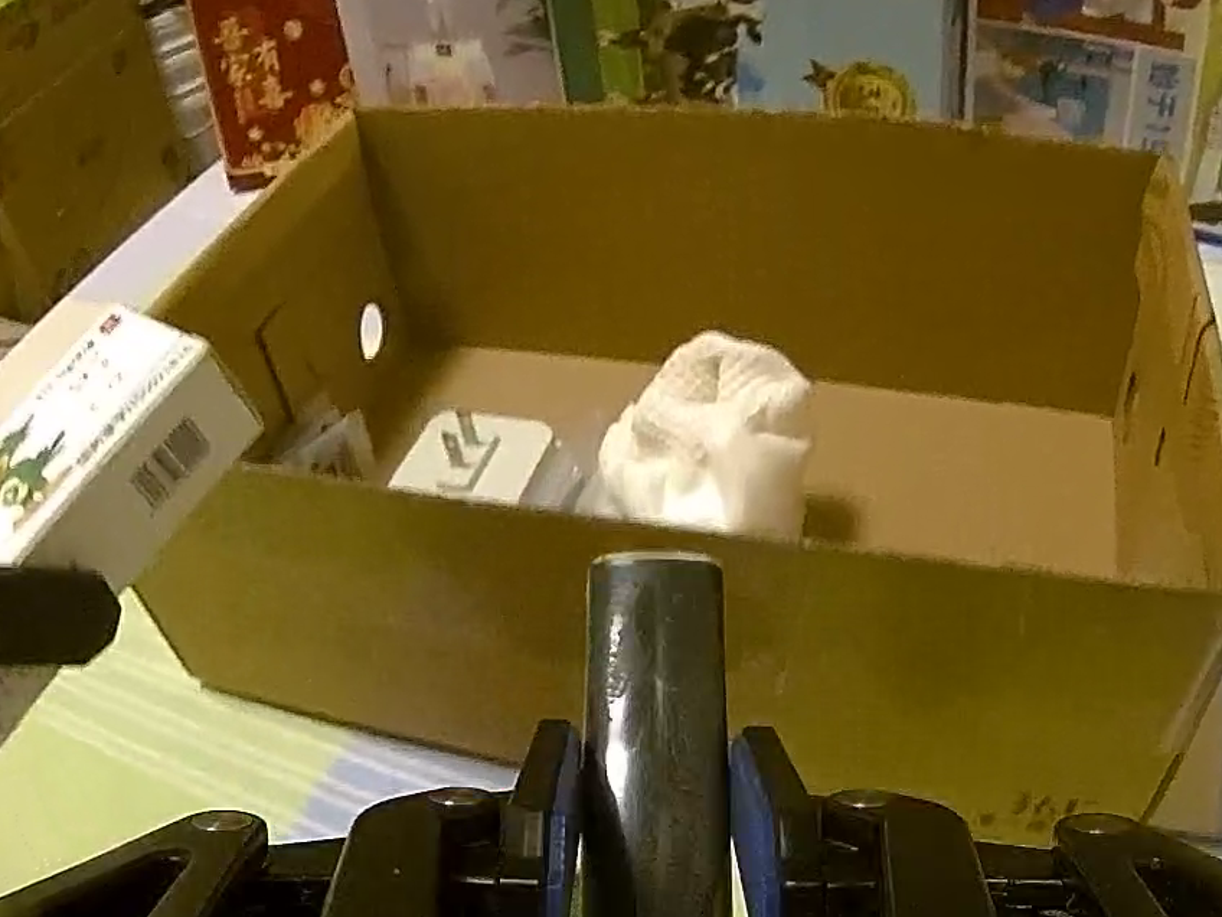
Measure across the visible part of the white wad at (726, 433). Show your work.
Actual size ≈ 6.1 cm
Endpoints: (619, 418), (809, 445)
Apparent size = sqrt((809 - 619)^2 + (445 - 418)^2) = 192 px
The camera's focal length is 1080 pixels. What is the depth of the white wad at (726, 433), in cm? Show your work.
Depth = focal length * actual size / apparent size = 1080 * 6.1 / 192 = 34.3 cm
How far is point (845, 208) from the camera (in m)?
0.389
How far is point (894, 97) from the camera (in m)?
0.490
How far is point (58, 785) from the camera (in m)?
0.339
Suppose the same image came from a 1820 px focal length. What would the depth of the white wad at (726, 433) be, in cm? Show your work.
Depth = focal length * actual size / apparent size = 1820 * 6.1 / 192 = 57.8 cm
